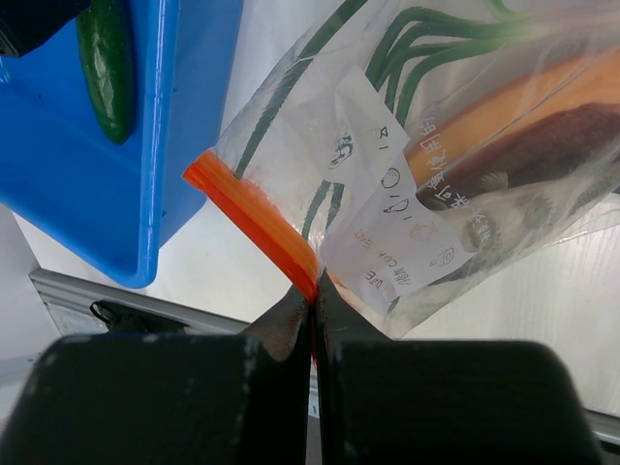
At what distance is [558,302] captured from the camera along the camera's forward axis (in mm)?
336

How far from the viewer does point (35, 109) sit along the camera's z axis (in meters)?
0.443

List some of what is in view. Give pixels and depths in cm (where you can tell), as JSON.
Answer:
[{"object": "orange-red zipper", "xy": [253, 218]}, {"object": "orange slice", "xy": [504, 108], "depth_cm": 26.8}, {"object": "green onion", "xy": [433, 30], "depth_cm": 27.4}]

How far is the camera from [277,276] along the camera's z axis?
0.466 m

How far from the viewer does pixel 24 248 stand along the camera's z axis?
73.5 centimetres

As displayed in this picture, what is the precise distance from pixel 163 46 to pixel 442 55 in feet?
0.628

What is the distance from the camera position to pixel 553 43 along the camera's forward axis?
252 millimetres

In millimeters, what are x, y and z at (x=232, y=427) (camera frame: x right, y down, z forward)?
(-7, 17, 31)

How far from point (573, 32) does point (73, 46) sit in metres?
0.468

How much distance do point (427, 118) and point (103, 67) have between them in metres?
0.311

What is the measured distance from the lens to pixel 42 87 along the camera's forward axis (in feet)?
1.493

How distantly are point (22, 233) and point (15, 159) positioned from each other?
1.439 feet

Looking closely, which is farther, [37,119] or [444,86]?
[37,119]

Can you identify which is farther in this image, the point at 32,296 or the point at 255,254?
the point at 32,296

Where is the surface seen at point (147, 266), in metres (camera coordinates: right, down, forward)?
(-0.144, 0.037, 0.327)

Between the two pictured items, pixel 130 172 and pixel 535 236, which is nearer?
pixel 535 236

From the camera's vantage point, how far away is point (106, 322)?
63.2 cm

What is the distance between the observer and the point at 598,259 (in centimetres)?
30.5
